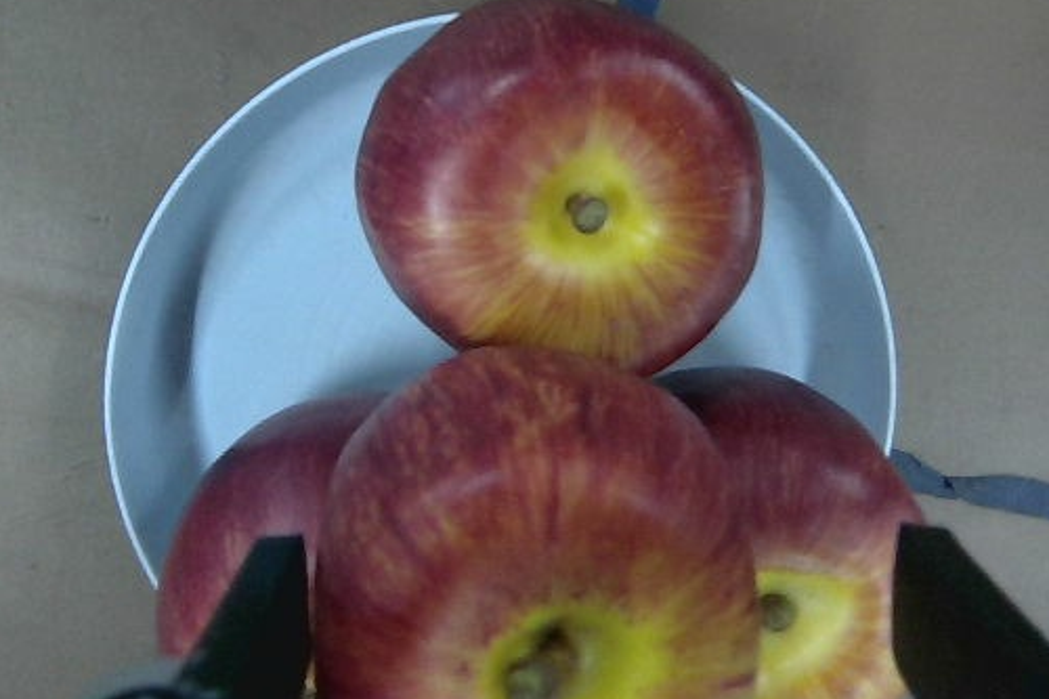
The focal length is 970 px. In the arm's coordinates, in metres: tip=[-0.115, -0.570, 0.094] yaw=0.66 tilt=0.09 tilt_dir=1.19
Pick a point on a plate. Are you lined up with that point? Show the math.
Plate: pixel (259, 307)
Where the gripper would land: (594, 557)
Error right in the image ~ -0.069 m
Error up in the image ~ 0.031 m
Image right, in the arm's axes = (cos(yaw), sin(yaw)) = (cos(0.66), sin(0.66)) = (0.790, 0.613)
Image up, in the arm's axes = (-sin(yaw), cos(yaw)) = (-0.613, 0.790)
Move = error right * image right + error up * image up = -0.069 * (0.790, 0.613) + 0.031 * (-0.613, 0.790) = (-0.074, -0.018) m
Goal = tip + move = (-0.115, -0.570) + (-0.074, -0.018) = (-0.189, -0.588) m
Length of the move = sqrt((-0.074)**2 + (-0.018)**2) = 0.076 m
Lined up (within 0.02 m)? 0.076 >= 0.02, so no
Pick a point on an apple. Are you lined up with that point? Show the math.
Apple: pixel (557, 166)
Where the gripper would land: (594, 557)
Error right in the image ~ -0.005 m
Error up in the image ~ 0.064 m
Image right, in the arm's axes = (cos(yaw), sin(yaw)) = (cos(0.66), sin(0.66)) = (0.790, 0.613)
Image up, in the arm's axes = (-sin(yaw), cos(yaw)) = (-0.613, 0.790)
Move = error right * image right + error up * image up = -0.005 * (0.790, 0.613) + 0.064 * (-0.613, 0.790) = (-0.043, 0.047) m
Goal = tip + move = (-0.115, -0.570) + (-0.043, 0.047) = (-0.158, -0.523) m
Length of the move = sqrt((-0.043)**2 + 0.047**2) = 0.064 m
Lined up (within 0.02 m)? 0.064 >= 0.02, so no
